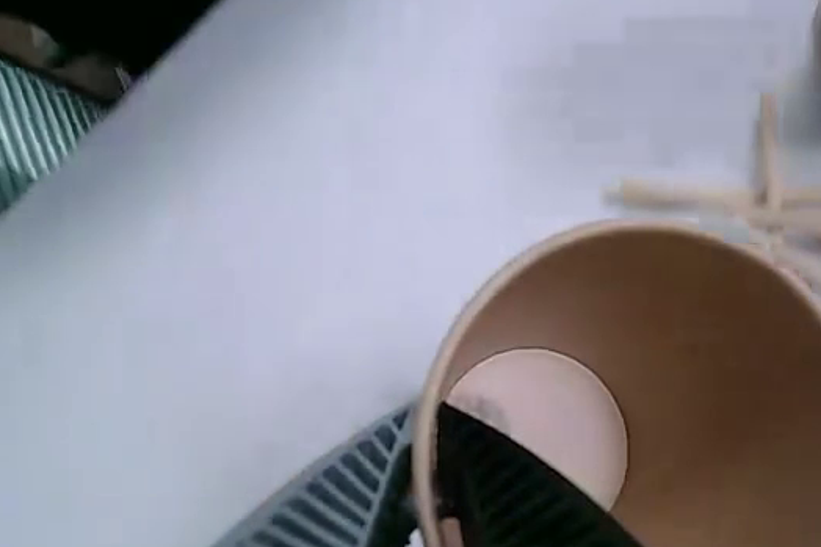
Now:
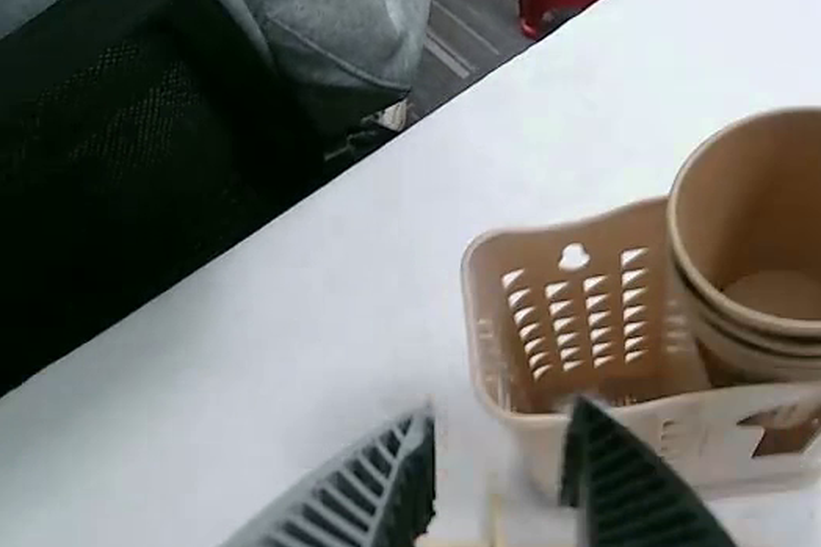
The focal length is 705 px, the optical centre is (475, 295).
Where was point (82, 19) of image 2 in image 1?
out of view
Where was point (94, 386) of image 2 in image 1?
[237, 4]
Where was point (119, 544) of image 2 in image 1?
[289, 172]
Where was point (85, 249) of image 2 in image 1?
out of view
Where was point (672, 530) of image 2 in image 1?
on the gripper
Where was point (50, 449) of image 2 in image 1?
[202, 77]
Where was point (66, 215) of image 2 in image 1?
out of view
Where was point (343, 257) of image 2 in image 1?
out of view
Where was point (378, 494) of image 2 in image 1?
on the gripper
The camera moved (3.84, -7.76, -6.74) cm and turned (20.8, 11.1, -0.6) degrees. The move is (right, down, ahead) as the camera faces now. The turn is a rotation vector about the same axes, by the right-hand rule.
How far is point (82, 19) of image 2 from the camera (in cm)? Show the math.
In image 1: out of view, so can't triangulate
Depth ≈ 38.3 cm
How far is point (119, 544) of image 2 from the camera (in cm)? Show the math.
In image 1: (289, 172)
Lens distortion: small
Without the rotation = (289, 172) rotated by (-20.8, -11.1, 0.6) degrees = (131, 429)
Disparity in y = 429 - 544 = -115 px
Pixels from centre = 429 - 295 = 134 px
Depth = (focal length · move down - pixels from centre · move ahead) / disparity = (705 · (-7.76) - 134 · (-6.74)) / (-115) = (-5470.8 - (-903.16)) / (-115) = -4567.64 / (-115) = 39.7 cm
